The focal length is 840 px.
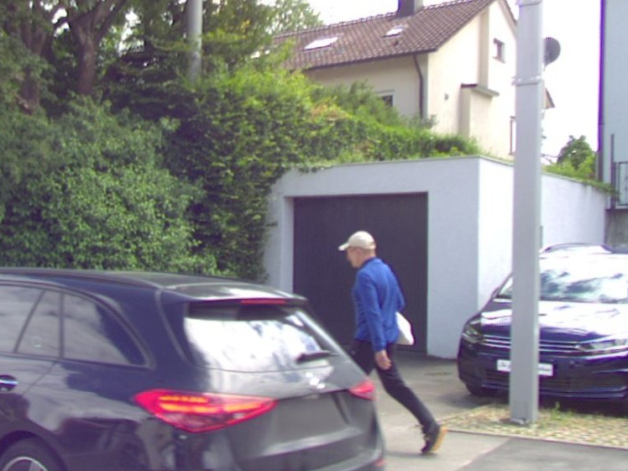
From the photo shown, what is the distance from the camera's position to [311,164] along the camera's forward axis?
14.0 metres

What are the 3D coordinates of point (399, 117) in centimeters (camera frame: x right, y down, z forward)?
(175, -248, 1900)

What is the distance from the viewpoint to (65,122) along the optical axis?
11.9m

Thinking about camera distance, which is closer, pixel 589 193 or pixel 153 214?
pixel 153 214

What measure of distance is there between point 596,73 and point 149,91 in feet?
36.3

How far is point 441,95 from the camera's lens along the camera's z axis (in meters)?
27.8

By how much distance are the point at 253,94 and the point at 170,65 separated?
202cm

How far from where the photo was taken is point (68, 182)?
1123cm

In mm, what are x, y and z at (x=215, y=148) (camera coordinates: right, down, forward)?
(-1576, -1360, 13432)

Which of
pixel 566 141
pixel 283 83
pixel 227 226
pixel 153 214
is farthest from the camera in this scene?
pixel 566 141

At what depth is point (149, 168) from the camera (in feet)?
40.3

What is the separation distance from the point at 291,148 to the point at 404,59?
13.5m

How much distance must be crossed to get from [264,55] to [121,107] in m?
3.11

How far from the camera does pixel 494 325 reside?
8.39 metres

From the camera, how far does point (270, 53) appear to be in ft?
53.2

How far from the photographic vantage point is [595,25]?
2028 centimetres

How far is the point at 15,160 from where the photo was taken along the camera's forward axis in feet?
35.7

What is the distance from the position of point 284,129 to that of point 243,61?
1896 millimetres

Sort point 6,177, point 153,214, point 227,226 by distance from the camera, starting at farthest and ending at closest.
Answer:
point 227,226, point 153,214, point 6,177

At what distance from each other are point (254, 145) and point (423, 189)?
2.76 metres

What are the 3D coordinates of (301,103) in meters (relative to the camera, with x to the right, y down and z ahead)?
(-0.24, -2.25, 15.06)

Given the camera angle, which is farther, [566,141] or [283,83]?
[566,141]
